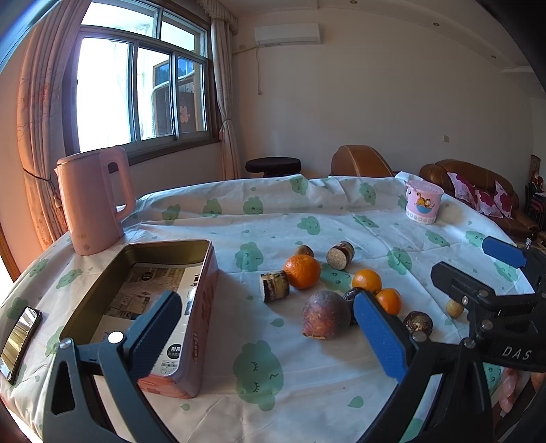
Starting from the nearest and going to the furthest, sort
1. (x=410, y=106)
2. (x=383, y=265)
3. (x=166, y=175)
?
(x=383, y=265), (x=166, y=175), (x=410, y=106)

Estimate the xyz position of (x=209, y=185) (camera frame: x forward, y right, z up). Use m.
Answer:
(0.488, -0.141, 0.118)

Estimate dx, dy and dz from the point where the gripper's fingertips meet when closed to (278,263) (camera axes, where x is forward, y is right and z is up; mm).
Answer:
(170, 17, -10)

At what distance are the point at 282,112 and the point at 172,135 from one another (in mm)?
1363

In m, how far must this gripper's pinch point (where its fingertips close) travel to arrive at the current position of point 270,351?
0.090

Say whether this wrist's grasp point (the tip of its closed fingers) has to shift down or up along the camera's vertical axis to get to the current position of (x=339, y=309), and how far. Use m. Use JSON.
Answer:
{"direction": "down", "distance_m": 0.033}

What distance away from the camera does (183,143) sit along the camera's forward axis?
1.642 m

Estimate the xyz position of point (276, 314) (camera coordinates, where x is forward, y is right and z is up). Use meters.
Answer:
(0.218, 0.010, -0.090)

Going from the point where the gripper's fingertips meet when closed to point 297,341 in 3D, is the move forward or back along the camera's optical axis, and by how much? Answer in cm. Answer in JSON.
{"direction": "forward", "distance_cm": 5.4}

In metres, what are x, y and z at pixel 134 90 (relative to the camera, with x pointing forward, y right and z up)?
(1.011, -0.957, 1.031)

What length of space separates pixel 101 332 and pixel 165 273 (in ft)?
0.443

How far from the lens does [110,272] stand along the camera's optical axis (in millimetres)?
226

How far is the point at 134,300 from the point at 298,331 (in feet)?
0.704

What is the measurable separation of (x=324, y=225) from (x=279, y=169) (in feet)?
5.852

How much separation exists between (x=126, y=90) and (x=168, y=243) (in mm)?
1533

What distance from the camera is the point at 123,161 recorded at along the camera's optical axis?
34.2 cm

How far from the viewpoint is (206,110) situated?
197.7 cm

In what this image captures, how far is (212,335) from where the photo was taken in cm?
19.4

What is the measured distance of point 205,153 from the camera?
2.007m

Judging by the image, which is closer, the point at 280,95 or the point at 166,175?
the point at 166,175

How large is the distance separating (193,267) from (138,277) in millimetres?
92

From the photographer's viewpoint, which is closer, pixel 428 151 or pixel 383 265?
pixel 383 265

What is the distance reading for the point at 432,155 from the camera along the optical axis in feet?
6.409

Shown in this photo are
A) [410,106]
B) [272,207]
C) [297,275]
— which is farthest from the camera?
[410,106]

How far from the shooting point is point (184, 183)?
173.6 cm

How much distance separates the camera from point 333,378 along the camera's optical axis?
143 mm

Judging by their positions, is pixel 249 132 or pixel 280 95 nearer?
pixel 280 95
